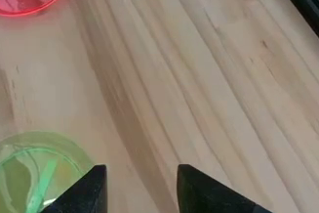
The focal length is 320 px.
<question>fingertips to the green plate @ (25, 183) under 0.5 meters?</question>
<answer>yes</answer>
